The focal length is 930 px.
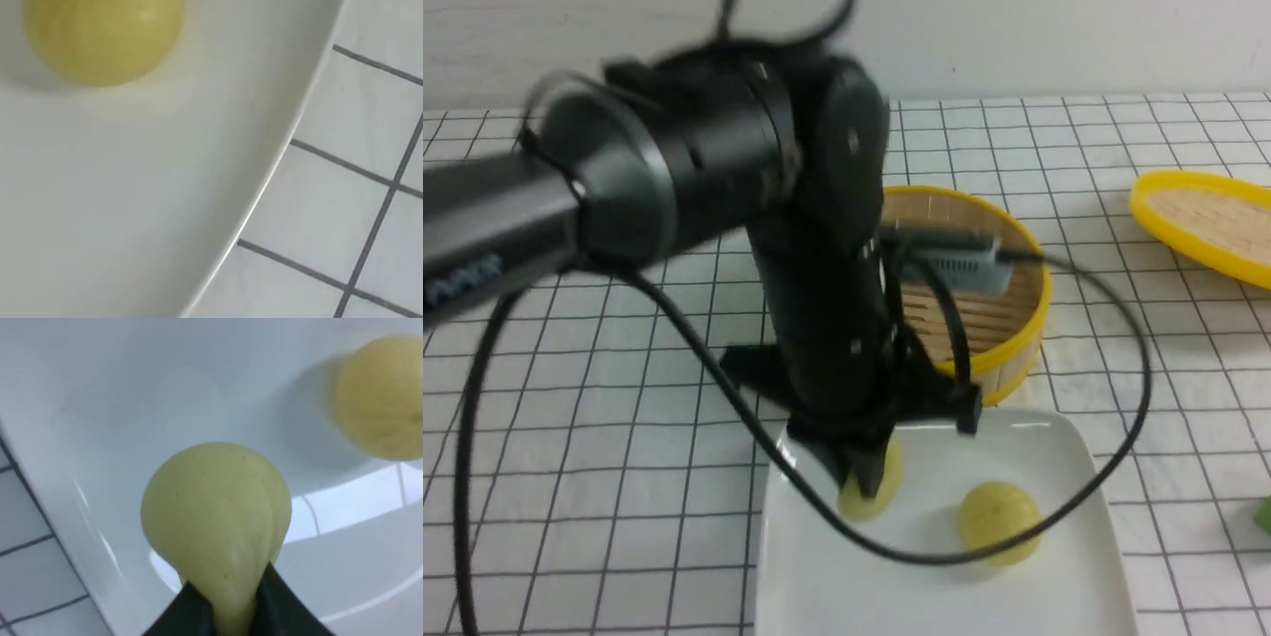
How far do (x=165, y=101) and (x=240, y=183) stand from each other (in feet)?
0.143

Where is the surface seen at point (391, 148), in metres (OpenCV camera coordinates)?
(0.064, -0.004, 0.325)

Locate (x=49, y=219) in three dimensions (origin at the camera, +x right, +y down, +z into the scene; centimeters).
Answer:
(-5.5, 2.1, 33.1)

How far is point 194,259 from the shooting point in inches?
12.30

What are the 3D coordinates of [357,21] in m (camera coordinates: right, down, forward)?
(0.054, -0.052, 0.344)

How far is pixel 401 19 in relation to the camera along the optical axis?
1.119 ft

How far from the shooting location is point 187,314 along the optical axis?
0.297 m

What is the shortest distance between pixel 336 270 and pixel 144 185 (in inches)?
2.85

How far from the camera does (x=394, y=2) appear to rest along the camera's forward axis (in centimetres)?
34.4

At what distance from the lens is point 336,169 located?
0.326 meters

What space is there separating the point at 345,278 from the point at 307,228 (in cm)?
2.2

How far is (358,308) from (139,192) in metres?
0.085

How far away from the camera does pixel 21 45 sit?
1.166 feet

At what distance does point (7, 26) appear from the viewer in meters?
0.359

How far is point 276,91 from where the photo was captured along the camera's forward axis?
1.075ft

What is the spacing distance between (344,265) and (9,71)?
5.54 inches

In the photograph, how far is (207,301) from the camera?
31.8 cm
